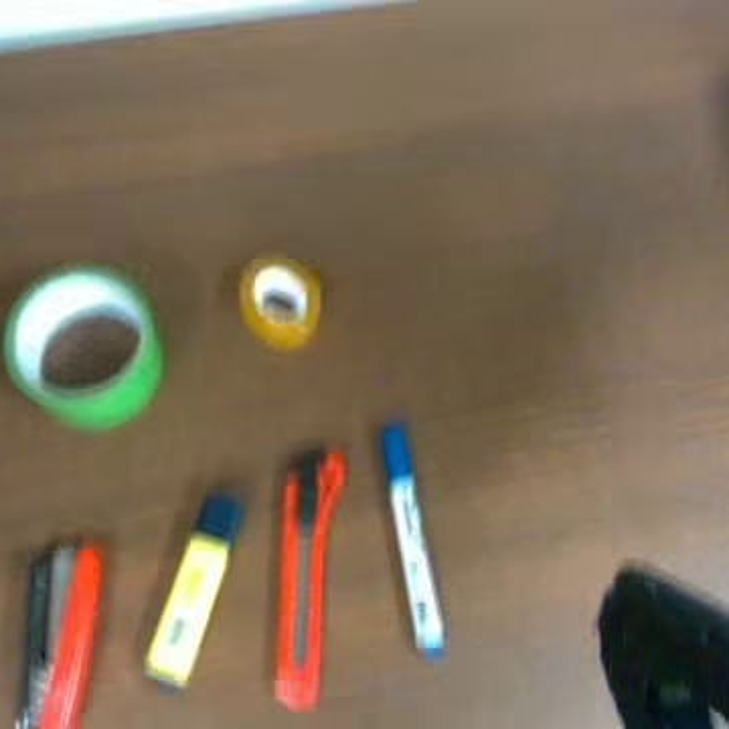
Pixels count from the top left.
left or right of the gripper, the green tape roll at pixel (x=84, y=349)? For the green tape roll at pixel (x=84, y=349), it's left.
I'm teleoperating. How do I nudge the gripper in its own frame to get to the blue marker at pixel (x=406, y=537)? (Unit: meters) In the end effector's own frame, reaching the blue marker at pixel (x=406, y=537) takes a move of 0.073 m right, 0.204 m down and 0.251 m forward.
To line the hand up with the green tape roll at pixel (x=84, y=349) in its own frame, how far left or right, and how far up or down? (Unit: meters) The alignment correction needed for the green tape roll at pixel (x=84, y=349) in gripper coordinates is 0.141 m left and 0.117 m down.
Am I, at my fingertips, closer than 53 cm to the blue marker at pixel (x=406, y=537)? yes
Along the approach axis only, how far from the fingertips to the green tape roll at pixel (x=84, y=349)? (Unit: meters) That'd be 0.341 m.
